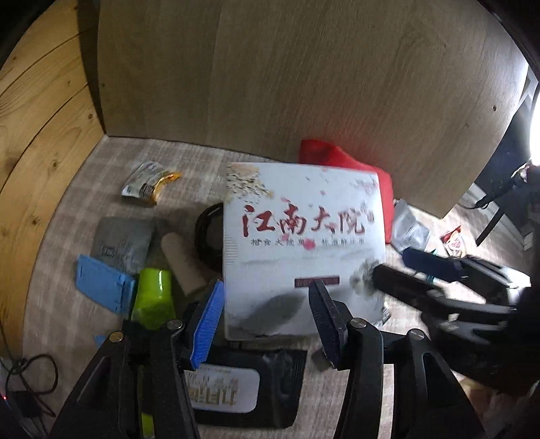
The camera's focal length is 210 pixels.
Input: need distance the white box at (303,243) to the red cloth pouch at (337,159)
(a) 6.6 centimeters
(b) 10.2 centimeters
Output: (b) 10.2 centimeters
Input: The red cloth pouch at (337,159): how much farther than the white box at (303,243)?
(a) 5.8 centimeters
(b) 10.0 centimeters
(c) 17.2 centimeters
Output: (a) 5.8 centimeters
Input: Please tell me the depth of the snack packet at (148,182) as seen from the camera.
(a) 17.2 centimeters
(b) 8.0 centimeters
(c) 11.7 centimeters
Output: (a) 17.2 centimeters
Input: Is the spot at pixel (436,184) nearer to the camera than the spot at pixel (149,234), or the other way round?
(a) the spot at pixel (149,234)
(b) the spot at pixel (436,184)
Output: (a) the spot at pixel (149,234)
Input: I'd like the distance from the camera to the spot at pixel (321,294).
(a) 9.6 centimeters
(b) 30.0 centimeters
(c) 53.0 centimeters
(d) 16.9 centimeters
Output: (a) 9.6 centimeters
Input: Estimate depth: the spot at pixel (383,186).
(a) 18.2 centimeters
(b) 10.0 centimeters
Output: (a) 18.2 centimeters
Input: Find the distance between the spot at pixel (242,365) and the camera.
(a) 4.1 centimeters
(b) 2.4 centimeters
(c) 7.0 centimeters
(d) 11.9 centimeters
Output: (d) 11.9 centimeters
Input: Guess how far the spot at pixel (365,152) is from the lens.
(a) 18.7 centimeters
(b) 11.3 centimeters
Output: (a) 18.7 centimeters
